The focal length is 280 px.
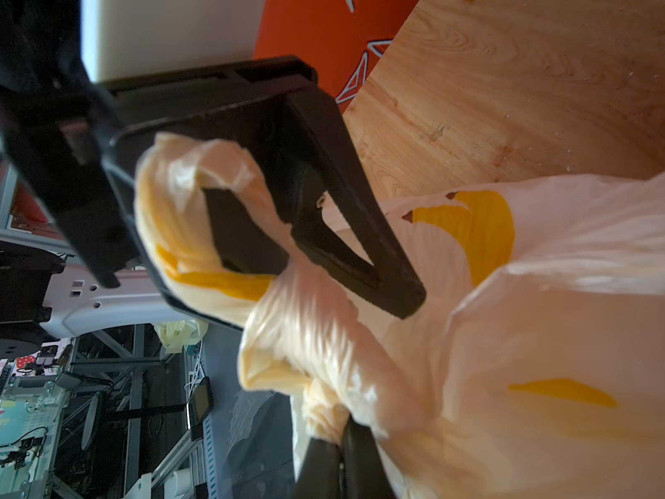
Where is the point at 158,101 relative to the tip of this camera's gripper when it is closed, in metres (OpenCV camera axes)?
(-0.053, -0.087, -0.017)

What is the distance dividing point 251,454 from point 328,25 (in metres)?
0.753

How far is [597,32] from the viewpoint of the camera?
278 mm

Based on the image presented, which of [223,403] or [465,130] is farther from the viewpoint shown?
[223,403]

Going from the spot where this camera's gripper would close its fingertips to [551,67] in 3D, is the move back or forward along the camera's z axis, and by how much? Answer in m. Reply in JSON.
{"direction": "forward", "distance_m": 0.207}

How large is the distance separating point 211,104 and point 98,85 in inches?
1.23

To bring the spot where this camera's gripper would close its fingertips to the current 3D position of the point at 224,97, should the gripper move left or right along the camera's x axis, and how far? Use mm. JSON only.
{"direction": "left", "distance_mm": 36}

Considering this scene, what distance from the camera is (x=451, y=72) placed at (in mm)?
396

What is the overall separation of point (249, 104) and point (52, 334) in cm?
35.0

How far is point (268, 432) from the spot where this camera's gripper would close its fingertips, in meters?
0.499

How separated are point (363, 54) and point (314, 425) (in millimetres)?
647

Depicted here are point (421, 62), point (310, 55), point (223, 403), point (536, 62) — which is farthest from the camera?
point (223, 403)

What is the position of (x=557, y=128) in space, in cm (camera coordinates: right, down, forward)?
(24.1, -12.1, 28.6)

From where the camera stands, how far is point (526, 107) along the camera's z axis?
0.313 meters

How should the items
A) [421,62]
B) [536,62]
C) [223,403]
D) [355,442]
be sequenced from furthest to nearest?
[223,403], [421,62], [536,62], [355,442]

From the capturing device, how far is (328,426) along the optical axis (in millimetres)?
74

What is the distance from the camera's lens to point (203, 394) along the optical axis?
694 millimetres

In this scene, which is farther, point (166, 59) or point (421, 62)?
point (421, 62)

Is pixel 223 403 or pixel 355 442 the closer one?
pixel 355 442

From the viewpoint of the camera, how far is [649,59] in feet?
0.803

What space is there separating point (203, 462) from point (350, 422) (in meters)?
0.744

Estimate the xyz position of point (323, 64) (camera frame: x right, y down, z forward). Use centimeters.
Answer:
(-1.7, -34.3, 54.8)

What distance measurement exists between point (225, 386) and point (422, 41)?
2.462 feet

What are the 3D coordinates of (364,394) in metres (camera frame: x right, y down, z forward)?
(0.008, 0.034, 0.070)

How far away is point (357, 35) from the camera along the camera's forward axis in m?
0.537

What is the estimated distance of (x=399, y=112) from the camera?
0.454 m

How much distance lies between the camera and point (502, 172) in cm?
31.8
